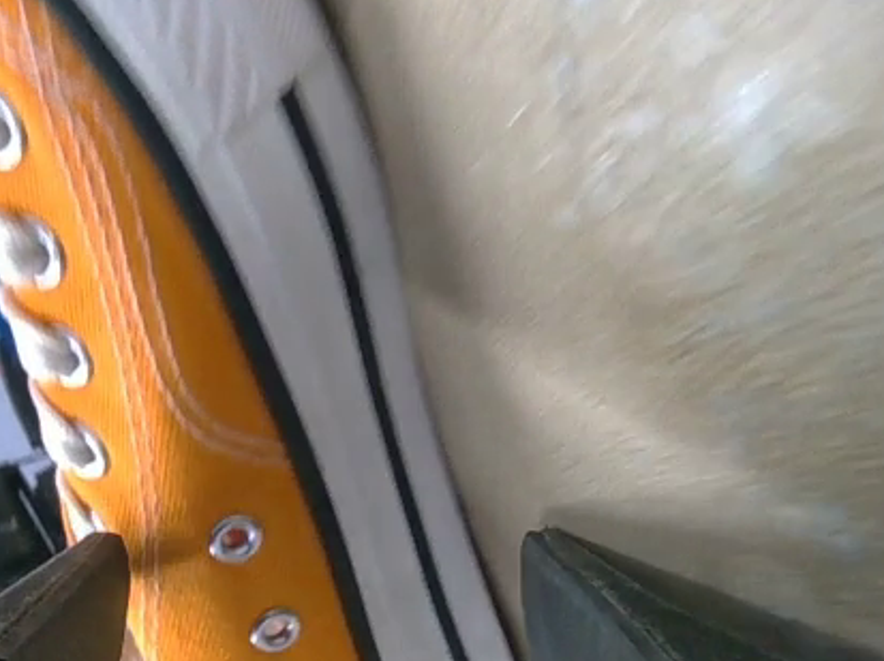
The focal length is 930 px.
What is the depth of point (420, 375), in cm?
15.4
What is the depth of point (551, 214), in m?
0.104
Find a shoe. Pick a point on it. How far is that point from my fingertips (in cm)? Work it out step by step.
Where the fingertips would meet: pixel (323, 544), depth ≈ 15.0 cm
Shoe: pixel (144, 118), depth ≈ 11.9 cm
Forward = object depth - fingertip depth = 11.9 - 15.0 = -3.1 cm
Right of the fingertips ≈ -2.3 cm
Down from the fingertips ≈ -5.8 cm
Total distance = √(forward² + right² + down²) = √((-3.1)² + (-2.3)² + (-5.8)²) = 7.0 cm
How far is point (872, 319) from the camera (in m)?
0.075
